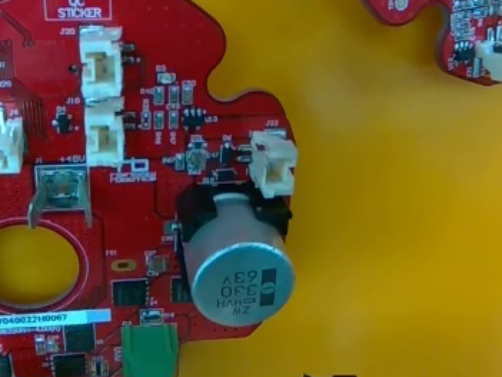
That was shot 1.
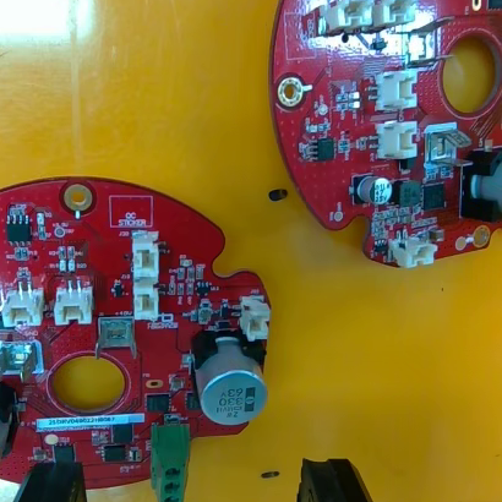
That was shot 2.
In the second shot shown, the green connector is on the left.
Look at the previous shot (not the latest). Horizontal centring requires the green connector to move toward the right.
